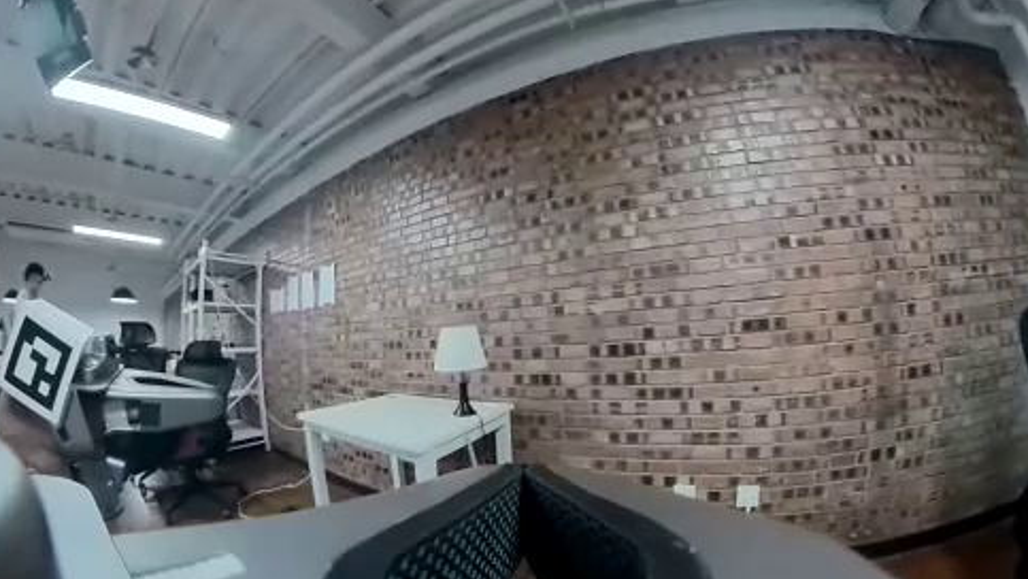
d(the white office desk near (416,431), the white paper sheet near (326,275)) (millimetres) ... 1695
